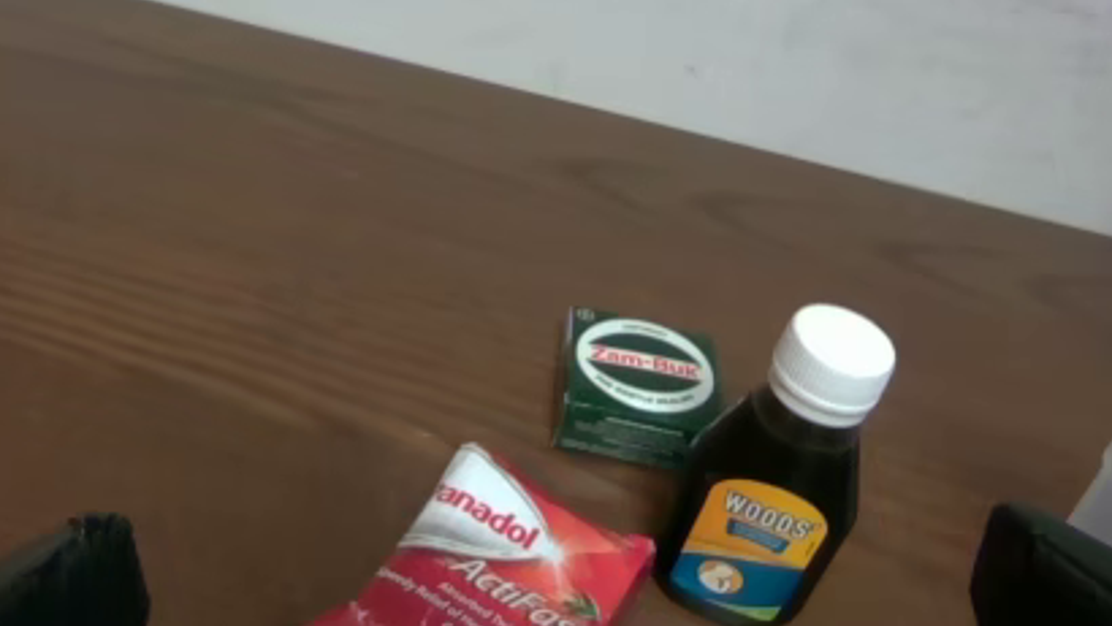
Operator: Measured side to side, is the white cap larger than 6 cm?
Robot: no
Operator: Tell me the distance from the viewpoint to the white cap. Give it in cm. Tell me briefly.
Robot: Around 23.0 cm.
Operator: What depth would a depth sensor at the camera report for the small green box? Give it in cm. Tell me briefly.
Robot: About 33.5 cm from the camera.
